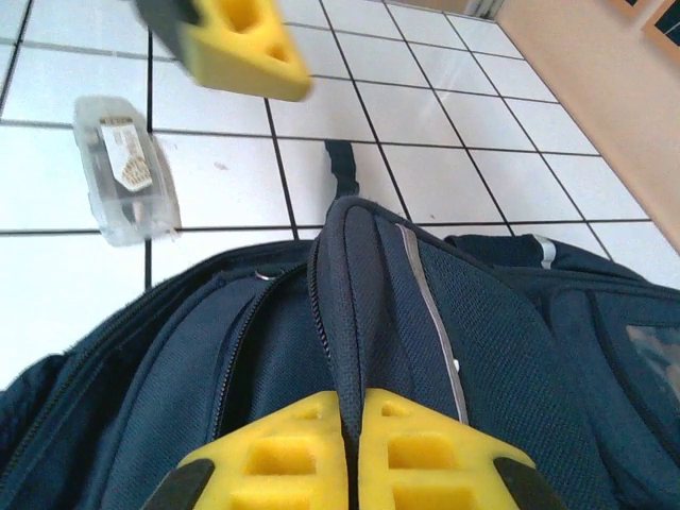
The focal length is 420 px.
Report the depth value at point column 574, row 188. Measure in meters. about 0.447m
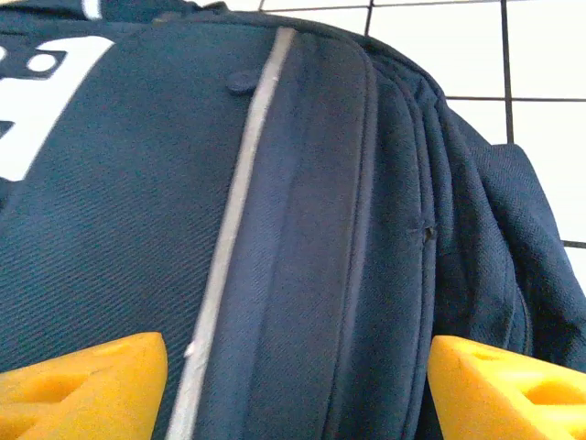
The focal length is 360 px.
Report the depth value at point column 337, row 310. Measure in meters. about 0.128m
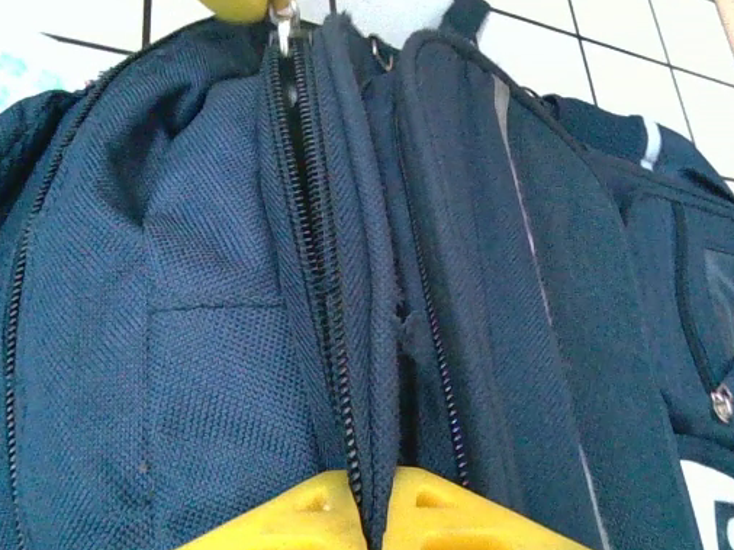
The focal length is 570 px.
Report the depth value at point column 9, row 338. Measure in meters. about 0.105m
